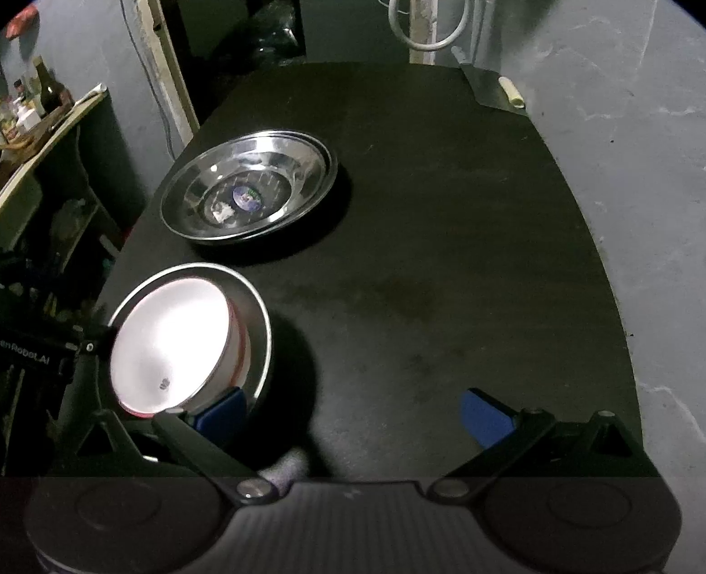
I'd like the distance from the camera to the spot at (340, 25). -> 36.7in
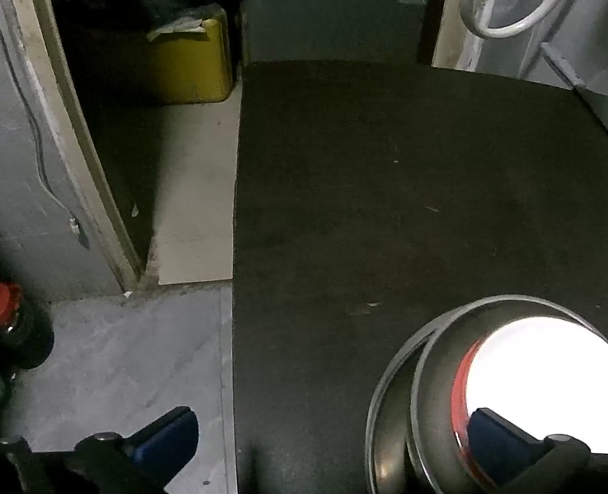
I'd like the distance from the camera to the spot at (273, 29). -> 40.6in
